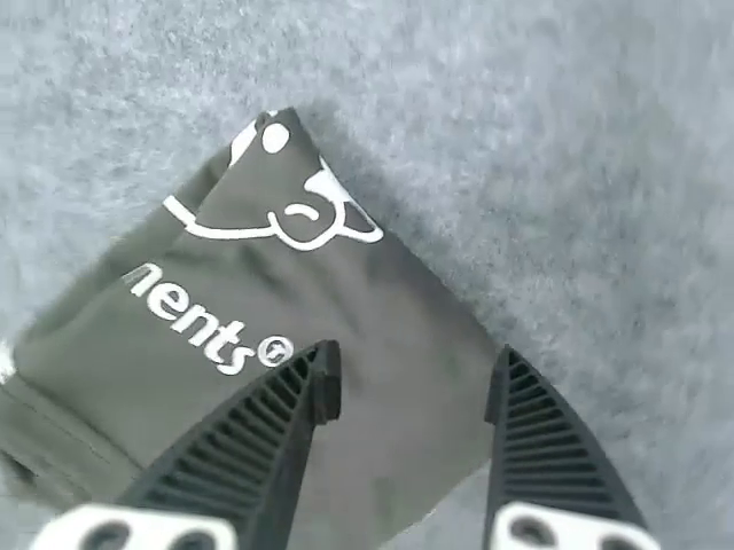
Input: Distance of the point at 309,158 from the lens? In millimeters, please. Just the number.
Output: 198
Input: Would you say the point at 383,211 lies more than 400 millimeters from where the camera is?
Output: nope
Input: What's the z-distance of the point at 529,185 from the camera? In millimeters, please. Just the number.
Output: 214
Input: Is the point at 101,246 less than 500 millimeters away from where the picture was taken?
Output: yep
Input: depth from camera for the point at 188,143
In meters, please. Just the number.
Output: 0.210
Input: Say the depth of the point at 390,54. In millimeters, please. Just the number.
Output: 211
